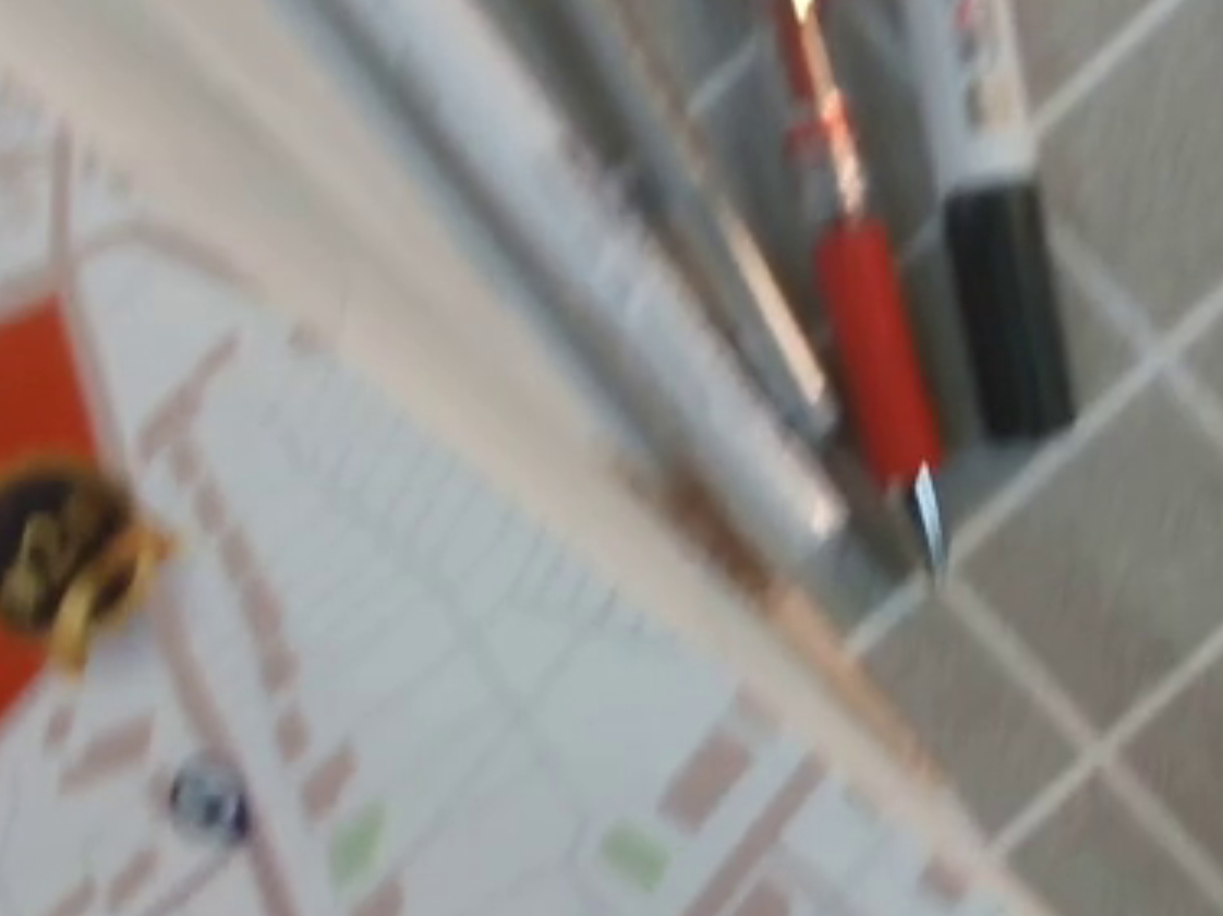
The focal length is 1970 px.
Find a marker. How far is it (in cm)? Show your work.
Location: (976, 129)
Edges: (933, 150), (1033, 132)
Size in pixels = √((1033 − 933)² + (150 − 132)²) = 102 px
True size ≈ 1.5 cm
Depth = focal length × true size / size in pixels = 1970 × 1.5 / 102 = 29.0 cm
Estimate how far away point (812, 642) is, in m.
0.308
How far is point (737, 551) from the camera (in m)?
0.306
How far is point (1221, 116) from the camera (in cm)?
31.0
